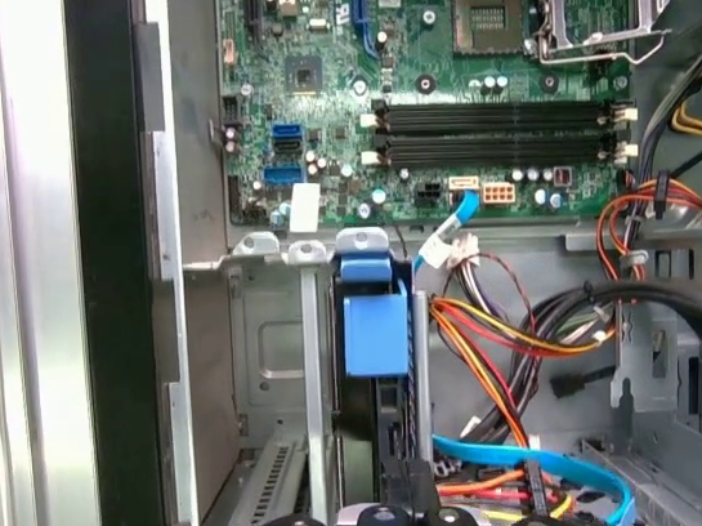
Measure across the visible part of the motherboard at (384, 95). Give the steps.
Real size ≈ 24.2 cm
Opposite edges: (222, 98), (629, 92)
Apparent size = √((629 − 222)² + (98 − 92)²) = 407 px
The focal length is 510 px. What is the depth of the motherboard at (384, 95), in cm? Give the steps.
Depth = focal length × real size ÷ apparent size = 510 × 24.2 ÷ 407 = 30.3 cm
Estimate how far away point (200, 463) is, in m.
0.23
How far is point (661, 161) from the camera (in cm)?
32.1
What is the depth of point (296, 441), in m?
0.32
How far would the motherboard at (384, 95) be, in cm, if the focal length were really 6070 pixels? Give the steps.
Depth = focal length × real size ÷ apparent size = 6070 × 24.2 ÷ 407 = 360.9 cm
